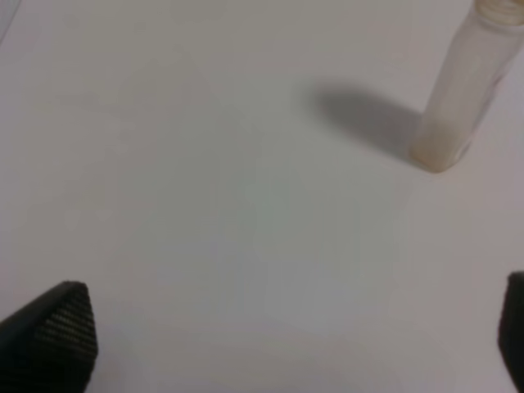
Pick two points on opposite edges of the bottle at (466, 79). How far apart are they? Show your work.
Physical size ≈ 4.1 cm
Endpoints: (442, 66), (494, 95)
Size in the image = sqrt((494 - 442)^2 + (95 - 66)^2) = 60 px
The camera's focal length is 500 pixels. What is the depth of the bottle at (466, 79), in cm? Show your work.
Distance from the camera = focal length * physical size / size in the image = 500 * 4.1 / 60 = 34.2 cm
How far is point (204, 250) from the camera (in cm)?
34.1
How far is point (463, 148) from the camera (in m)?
0.381
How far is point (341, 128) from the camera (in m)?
0.423
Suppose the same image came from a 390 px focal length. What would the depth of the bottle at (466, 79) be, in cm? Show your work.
Distance from the camera = focal length * physical size / size in the image = 390 * 4.1 / 60 = 26.6 cm
